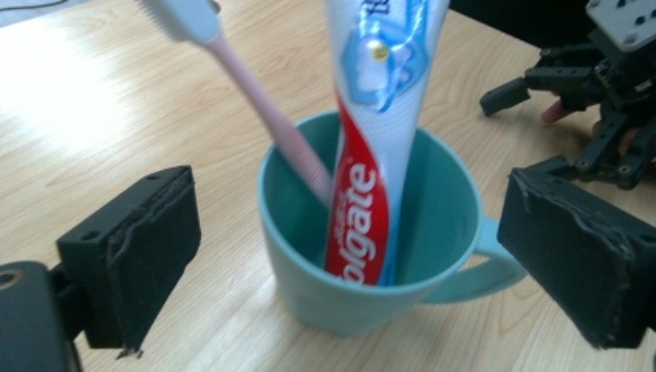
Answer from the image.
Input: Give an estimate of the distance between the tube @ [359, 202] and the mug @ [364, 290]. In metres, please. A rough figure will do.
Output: 0.04 m
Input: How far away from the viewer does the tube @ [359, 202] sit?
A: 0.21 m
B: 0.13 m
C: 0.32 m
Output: B
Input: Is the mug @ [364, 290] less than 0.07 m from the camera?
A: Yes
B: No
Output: B
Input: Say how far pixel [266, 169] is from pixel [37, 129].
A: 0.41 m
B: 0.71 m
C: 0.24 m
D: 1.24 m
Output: C
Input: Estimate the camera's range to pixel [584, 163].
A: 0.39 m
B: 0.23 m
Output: B
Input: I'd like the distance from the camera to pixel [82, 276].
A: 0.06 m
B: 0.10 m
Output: A
